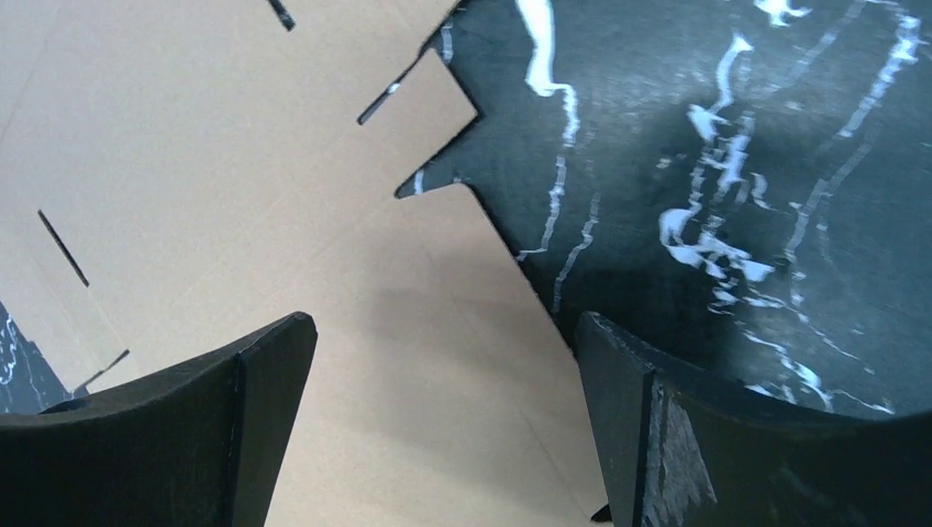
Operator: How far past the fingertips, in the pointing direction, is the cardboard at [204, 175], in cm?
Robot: about 8.2cm
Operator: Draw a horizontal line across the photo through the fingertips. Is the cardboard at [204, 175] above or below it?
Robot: above
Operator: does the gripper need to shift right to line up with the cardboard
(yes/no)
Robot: no
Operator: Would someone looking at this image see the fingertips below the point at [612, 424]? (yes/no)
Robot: no
